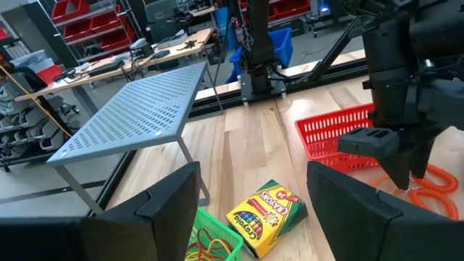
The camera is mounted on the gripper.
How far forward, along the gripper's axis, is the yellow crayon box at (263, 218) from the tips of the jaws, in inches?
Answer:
6.8 in.
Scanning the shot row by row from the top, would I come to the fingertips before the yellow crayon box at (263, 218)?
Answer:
Yes.
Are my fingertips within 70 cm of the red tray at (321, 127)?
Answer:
Yes.
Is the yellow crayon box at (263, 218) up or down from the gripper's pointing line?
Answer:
Down.
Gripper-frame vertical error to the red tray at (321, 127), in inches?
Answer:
3.5 in down.
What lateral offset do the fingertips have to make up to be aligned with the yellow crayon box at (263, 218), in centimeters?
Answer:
3.1 cm to the right.
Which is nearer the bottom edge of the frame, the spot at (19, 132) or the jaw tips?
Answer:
The jaw tips.
